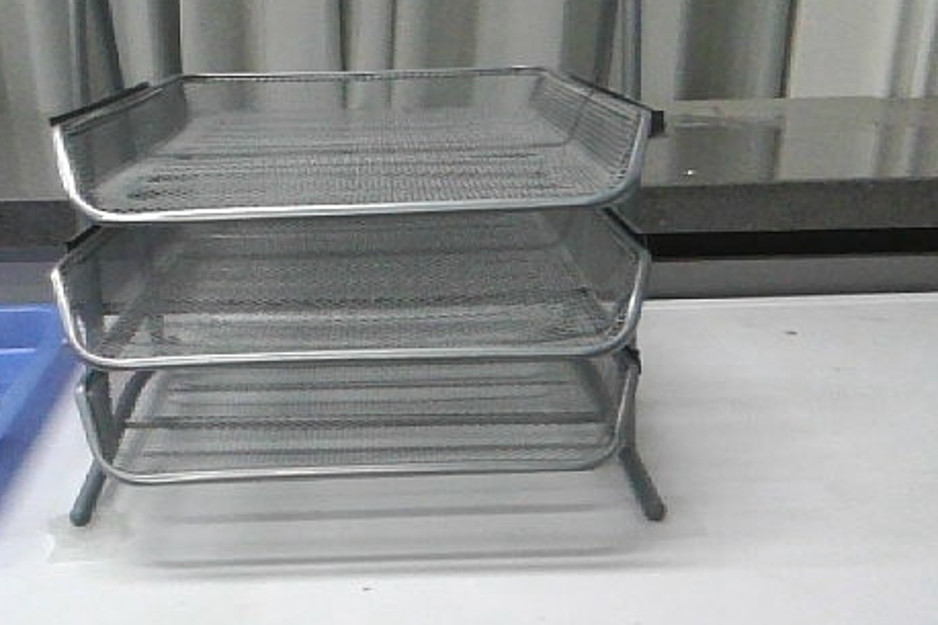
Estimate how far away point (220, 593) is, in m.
0.45
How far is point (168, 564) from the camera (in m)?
0.47
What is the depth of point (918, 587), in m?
0.44
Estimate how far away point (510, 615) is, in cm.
42.6
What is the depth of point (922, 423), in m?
0.59
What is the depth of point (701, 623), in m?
0.42
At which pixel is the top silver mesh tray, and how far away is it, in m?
(332, 121), 0.715 m
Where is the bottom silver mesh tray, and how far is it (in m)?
(125, 431), 0.489 m
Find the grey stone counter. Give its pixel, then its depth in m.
(758, 167), 1.406 m
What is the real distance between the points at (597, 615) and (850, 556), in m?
0.13
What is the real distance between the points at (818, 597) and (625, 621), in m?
0.09
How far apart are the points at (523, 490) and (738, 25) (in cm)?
113.0
